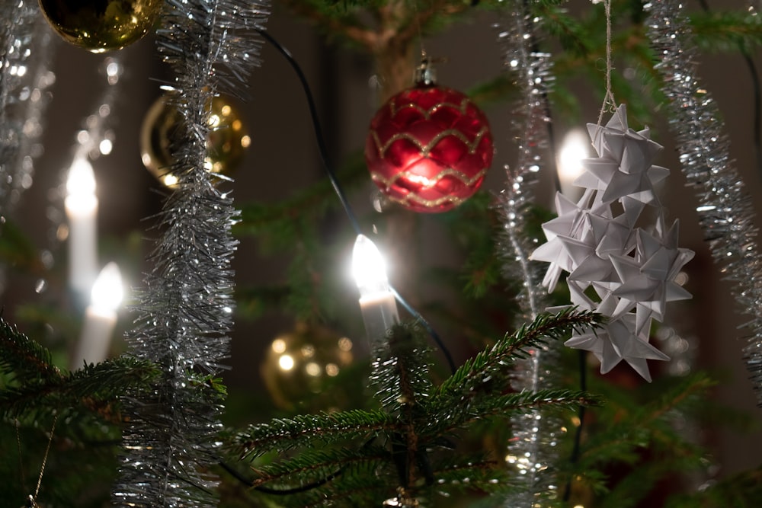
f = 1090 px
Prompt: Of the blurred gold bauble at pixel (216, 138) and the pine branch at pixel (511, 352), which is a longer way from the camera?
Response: the blurred gold bauble

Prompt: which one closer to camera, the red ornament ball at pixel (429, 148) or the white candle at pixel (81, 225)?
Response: the red ornament ball

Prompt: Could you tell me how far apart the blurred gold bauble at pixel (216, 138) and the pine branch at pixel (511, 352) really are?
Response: 276mm

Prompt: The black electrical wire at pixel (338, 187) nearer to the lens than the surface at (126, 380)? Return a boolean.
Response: false

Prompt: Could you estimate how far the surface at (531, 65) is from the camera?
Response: 499mm

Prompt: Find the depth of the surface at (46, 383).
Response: 434mm

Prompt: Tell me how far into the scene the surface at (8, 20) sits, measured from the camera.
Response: 512mm

